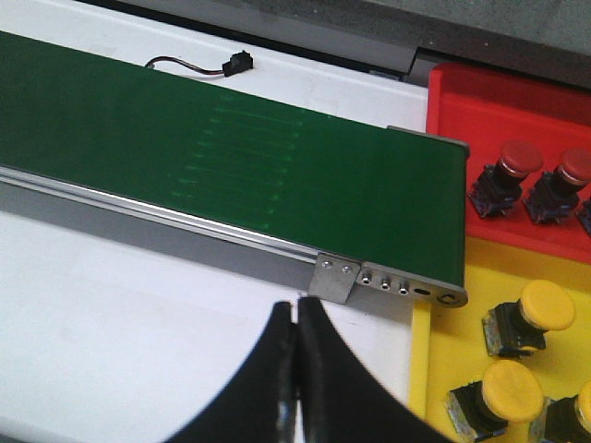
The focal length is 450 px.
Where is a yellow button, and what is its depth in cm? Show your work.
Pixel: (512, 391)
Edge pixels: (482, 391), (542, 391)
Size in the image = 542 - 482 = 60 px
Real size ≈ 3.8 cm
Depth = focal length · real size / size in the image = 450 · 3.8 / 60 = 28.5 cm
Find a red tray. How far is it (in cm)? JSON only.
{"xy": [485, 108], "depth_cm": 56.1}
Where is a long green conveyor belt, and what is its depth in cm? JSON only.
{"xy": [317, 182], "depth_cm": 38.2}
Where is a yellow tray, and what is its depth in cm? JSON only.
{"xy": [450, 357], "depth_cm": 37.5}
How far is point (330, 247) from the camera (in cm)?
34.5
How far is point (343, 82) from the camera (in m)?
0.57
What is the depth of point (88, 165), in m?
0.37
